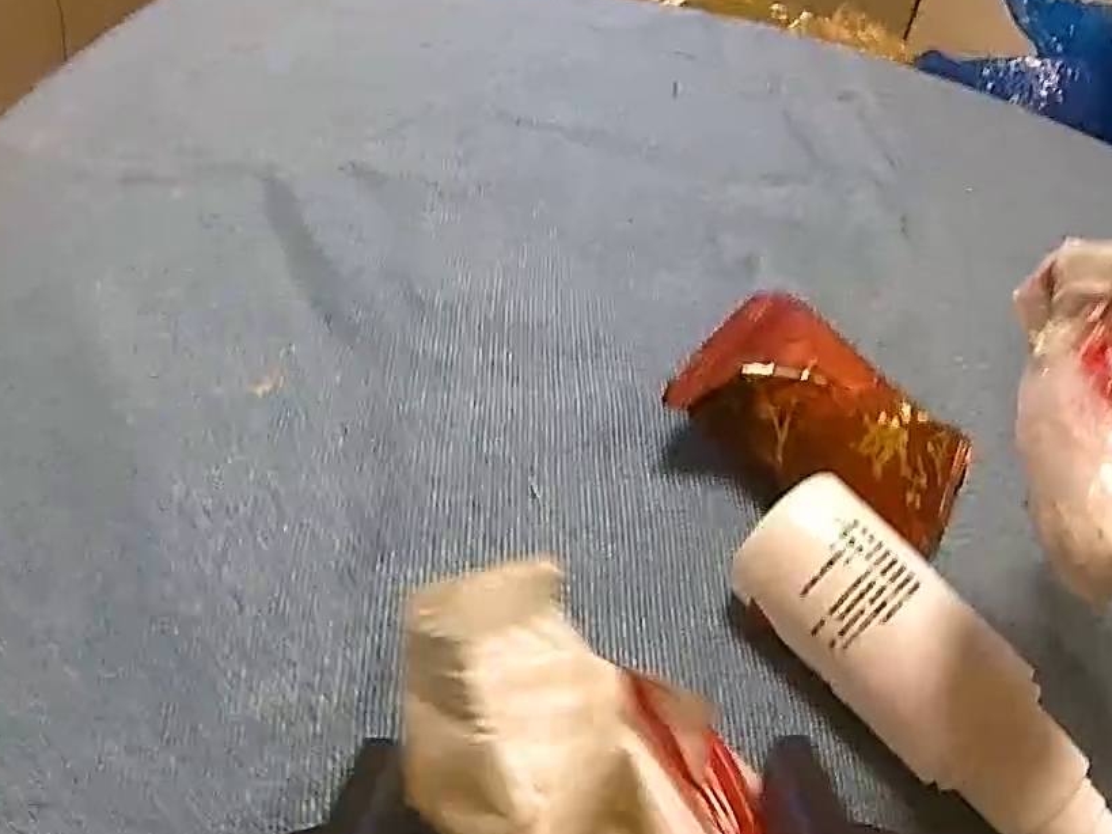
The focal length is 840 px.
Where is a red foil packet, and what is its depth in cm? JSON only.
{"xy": [826, 420], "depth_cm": 16.5}
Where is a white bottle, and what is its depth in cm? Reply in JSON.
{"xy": [921, 671], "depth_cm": 13.6}
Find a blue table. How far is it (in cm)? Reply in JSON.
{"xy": [52, 454], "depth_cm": 16.0}
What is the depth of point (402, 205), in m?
0.238
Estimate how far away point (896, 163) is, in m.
0.327
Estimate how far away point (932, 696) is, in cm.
13.5
